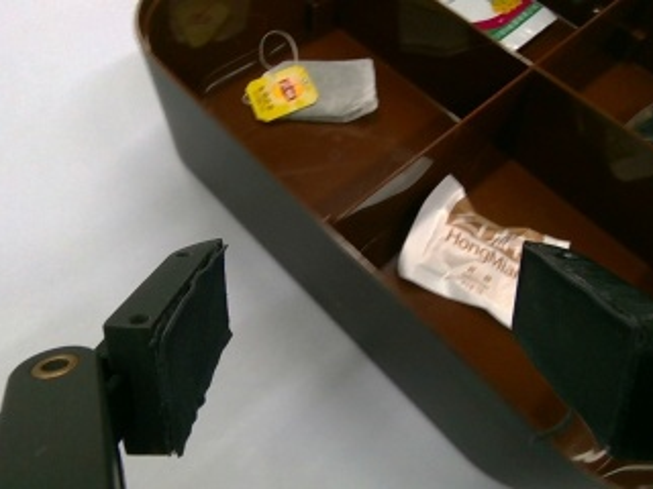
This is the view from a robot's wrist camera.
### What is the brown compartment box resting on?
It is resting on a white surface.

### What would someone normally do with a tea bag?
It is normally steeped in hot water to make a cup of tea.

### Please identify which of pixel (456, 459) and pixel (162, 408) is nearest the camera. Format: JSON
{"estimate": "pixel (162, 408)"}

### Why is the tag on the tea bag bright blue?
The tag is actually yellow with some red on it, not blue.

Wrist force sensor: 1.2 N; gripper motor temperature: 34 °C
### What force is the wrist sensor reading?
1.2 N

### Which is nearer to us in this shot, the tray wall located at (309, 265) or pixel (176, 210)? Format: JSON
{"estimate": "tray wall located at (309, 265)"}

